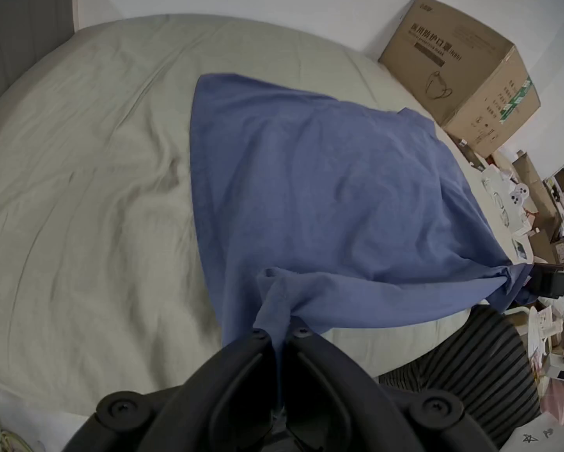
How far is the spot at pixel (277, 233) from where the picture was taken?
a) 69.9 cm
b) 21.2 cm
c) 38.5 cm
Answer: b
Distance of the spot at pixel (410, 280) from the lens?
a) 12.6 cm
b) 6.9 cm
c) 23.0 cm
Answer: c
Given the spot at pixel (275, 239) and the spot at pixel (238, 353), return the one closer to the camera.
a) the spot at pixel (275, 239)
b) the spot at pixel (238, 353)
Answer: b
